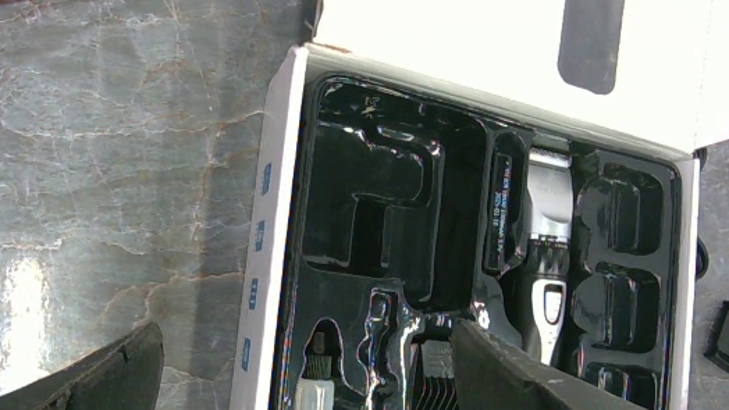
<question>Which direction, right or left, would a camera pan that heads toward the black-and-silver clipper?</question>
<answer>right</answer>
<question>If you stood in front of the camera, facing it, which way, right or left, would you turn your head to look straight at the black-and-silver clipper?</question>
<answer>left</answer>
